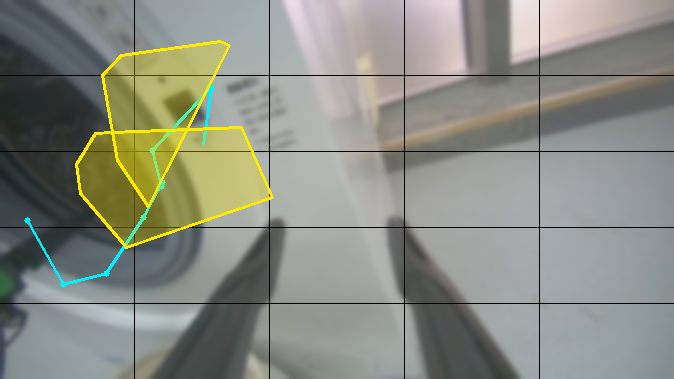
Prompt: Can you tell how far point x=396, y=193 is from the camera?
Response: Approximately 82.1 cm.

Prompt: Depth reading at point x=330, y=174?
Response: It's 18.4 cm away.

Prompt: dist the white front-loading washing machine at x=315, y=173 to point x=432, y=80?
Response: 105.2 cm or so.

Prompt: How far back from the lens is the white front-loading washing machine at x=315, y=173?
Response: Approximately 18.5 cm.

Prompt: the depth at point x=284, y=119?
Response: I'd estimate 16.4 cm.

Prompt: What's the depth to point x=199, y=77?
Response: Estimated at 15.6 cm.

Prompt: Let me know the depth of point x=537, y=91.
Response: Maybe 77.7 cm.

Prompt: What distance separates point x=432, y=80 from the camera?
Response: I'd say 105.1 cm.

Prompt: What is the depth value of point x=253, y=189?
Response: 20.1 cm from the camera.

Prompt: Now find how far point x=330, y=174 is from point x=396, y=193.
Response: Roughly 66.8 cm.

